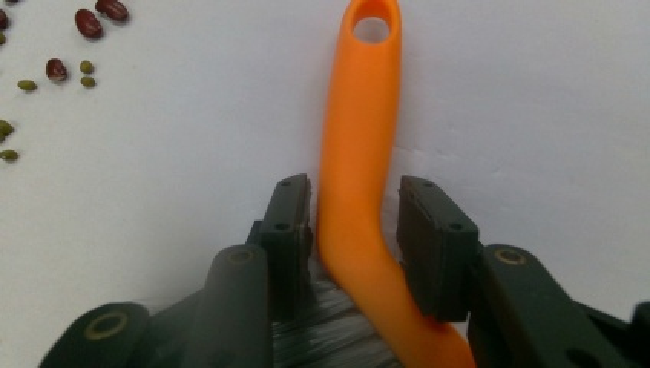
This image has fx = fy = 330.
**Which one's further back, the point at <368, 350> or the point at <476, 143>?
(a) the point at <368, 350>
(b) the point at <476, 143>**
(b)

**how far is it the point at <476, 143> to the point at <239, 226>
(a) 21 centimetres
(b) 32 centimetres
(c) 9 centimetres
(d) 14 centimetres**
(c)

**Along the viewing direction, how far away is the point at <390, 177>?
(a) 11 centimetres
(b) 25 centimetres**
(a)

